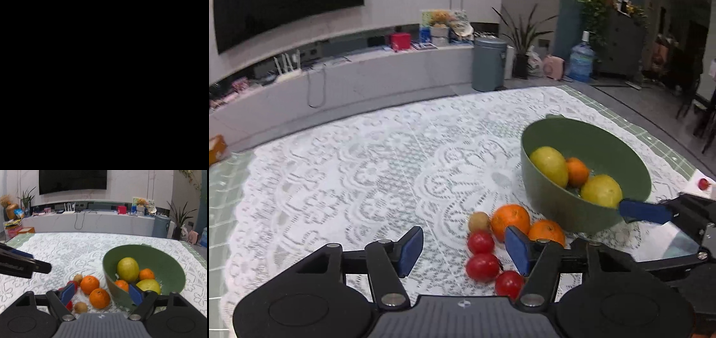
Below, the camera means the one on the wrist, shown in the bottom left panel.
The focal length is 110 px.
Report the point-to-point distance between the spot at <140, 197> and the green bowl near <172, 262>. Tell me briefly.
Approximately 1801 mm.

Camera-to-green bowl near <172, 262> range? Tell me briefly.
Maybe 262 mm.

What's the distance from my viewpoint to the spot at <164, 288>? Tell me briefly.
265 mm or so.

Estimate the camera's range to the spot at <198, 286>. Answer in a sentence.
Its depth is about 268 mm.

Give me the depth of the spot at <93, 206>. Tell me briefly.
1867 mm.

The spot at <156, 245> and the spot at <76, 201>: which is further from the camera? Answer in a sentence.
It would be the spot at <76, 201>.

